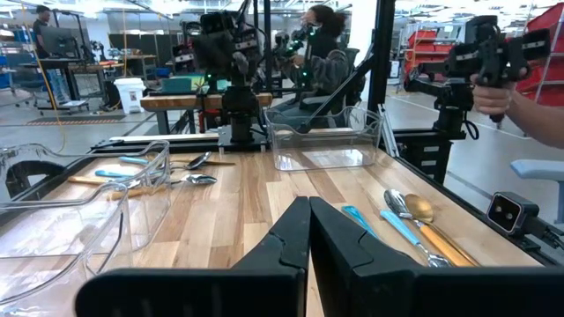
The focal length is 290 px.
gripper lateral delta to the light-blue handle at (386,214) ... Right by 5.9 inches.
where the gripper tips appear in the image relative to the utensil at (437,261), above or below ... Above.
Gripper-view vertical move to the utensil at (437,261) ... Down.
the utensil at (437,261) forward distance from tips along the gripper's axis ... 7.5 inches.
